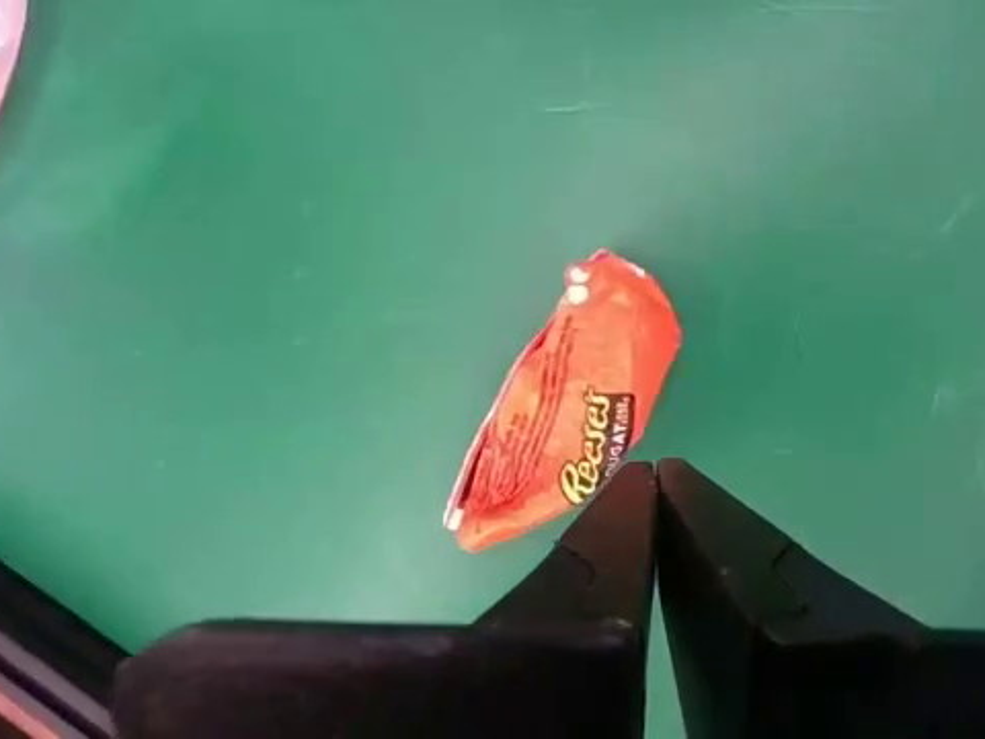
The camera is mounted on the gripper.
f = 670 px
From one end to the other, the orange-red candy wrapper is roughly 7.2 centimeters.
The orange-red candy wrapper is approximately 3.2 centimeters in width.
The orange-red candy wrapper sits 15.3 centimeters from the camera.
